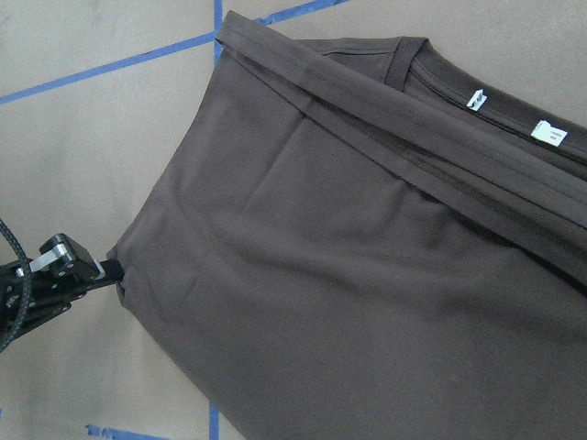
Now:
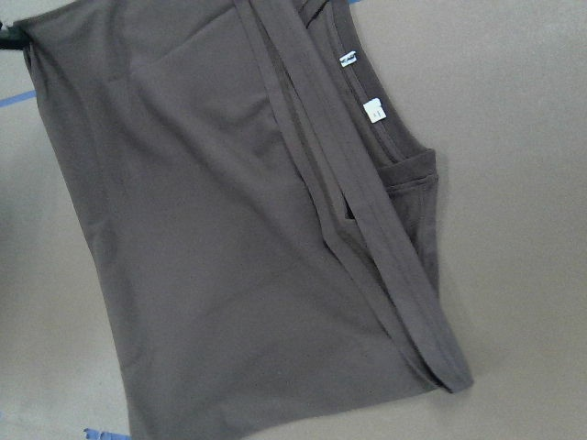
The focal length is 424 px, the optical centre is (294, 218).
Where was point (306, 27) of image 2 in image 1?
moved
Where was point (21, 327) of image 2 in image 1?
hidden
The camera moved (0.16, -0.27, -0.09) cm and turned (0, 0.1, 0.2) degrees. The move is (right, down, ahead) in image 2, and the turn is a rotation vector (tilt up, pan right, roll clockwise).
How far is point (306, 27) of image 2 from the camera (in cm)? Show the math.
In image 1: it moved, so can't triangulate
Depth ≈ 37.9 cm
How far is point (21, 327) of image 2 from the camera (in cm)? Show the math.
In image 1: hidden, so can't triangulate
Depth ≈ 49.0 cm
